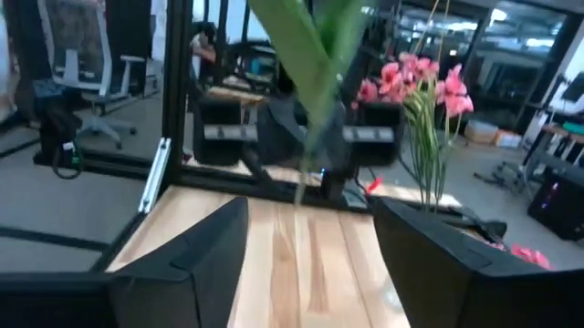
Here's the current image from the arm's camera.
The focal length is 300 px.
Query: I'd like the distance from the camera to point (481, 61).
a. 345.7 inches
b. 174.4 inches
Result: b
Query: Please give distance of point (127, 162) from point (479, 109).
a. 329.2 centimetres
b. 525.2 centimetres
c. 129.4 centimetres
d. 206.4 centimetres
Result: b
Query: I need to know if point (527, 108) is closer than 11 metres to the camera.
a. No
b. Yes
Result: b
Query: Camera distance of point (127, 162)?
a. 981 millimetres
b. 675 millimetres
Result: b
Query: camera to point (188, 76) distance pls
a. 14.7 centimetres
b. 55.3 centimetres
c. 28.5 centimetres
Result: b
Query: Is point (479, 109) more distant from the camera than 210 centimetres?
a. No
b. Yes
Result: b
